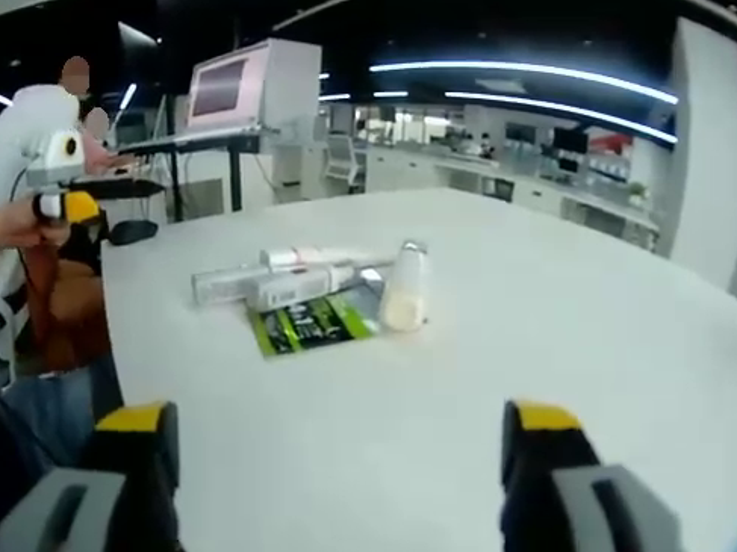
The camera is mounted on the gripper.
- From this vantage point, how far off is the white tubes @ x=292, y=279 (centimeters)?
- ~29.8 centimeters.
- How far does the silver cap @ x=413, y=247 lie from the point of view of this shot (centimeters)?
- ~37.8 centimeters.
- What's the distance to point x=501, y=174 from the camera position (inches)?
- ~93.3 inches.
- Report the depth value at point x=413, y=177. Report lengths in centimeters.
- ~282.7 centimeters.
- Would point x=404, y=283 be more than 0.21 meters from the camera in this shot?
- Yes.
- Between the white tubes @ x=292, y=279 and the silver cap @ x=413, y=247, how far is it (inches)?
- ~6.1 inches.
